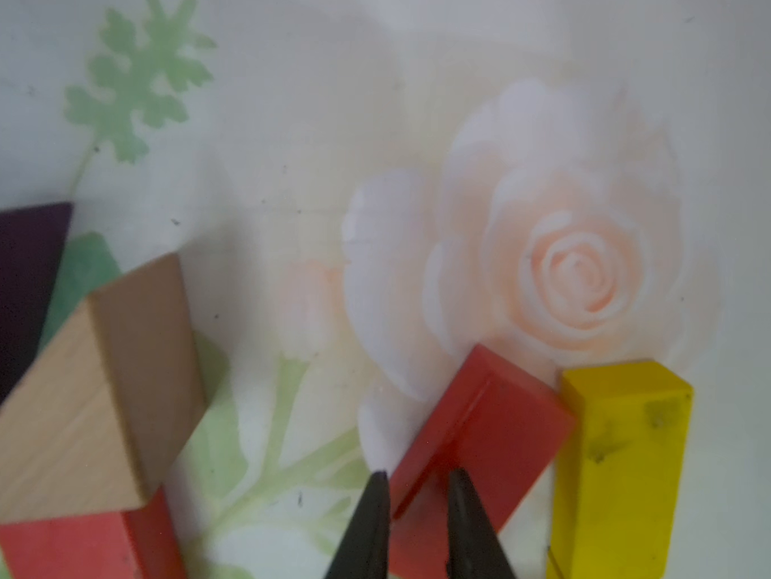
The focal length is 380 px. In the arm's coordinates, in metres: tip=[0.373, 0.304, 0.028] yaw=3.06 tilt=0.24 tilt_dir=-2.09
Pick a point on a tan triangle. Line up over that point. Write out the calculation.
Tan triangle: at (82, 441)
Going straight down, the gripper lands at: (419, 486)
Offset right in the picture ~ -0.064 m
Offset up in the picture ~ 0.026 m
Picture right, in the arm's axes = (cos(yaw), sin(yaw)) = (cos(3.06), sin(3.06)) = (-0.997, 0.082)
Picture up, in the arm's axes = (-sin(yaw), cos(yaw)) = (-0.082, -0.997)
Move = offset right * picture right + offset up * picture up = -0.064 * (-0.997, 0.082) + 0.026 * (-0.082, -0.997) = (0.062, -0.031) m
New position = tip + move = (0.373, 0.304) + (0.062, -0.031) = (0.435, 0.273) m
Distance to move = sqrt(0.062**2 + (-0.031)**2) = 0.069 m
Lined up before the move (within 0.02 m)? 0.069 >= 0.02, so no
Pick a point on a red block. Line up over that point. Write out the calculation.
Red block: at (497, 429)
Going straight down, the gripper lands at: (419, 486)
Offset right in the picture ~ 0.019 m
Offset up in the picture ~ 0.013 m
Picture right, in the arm's axes = (cos(yaw), sin(yaw)) = (cos(3.06), sin(3.06)) = (-0.997, 0.082)
Picture up, in the arm's axes = (-sin(yaw), cos(yaw)) = (-0.082, -0.997)
Move = offset right * picture right + offset up * picture up = 0.019 * (-0.997, 0.082) + 0.013 * (-0.082, -0.997) = (-0.020, -0.011) m
New position = tip + move = (0.373, 0.304) + (-0.020, -0.011) = (0.353, 0.293) m
Distance to move = sqrt((-0.020)**2 + (-0.011)**2) = 0.023 m
Lined up before the move (within 0.02 m)? 0.023 >= 0.02, so no
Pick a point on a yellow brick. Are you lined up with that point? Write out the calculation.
Yellow brick: at (621, 458)
Going straight down, the gripper lands at: (419, 486)
Offset right in the picture ~ 0.054 m
Offset up in the picture ~ 0.002 m
Picture right, in the arm's axes = (cos(yaw), sin(yaw)) = (cos(3.06), sin(3.06)) = (-0.997, 0.082)
Picture up, in the arm's axes = (-sin(yaw), cos(yaw)) = (-0.082, -0.997)
Move = offset right * picture right + offset up * picture up = 0.054 * (-0.997, 0.082) + 0.002 * (-0.082, -0.997) = (-0.054, 0.002) m
New position = tip + move = (0.373, 0.304) + (-0.054, 0.002) = (0.319, 0.306) m
Distance to move = sqrt((-0.054)**2 + 0.002**2) = 0.054 m
Lined up (within 0.02 m)? 0.054 >= 0.02, so no
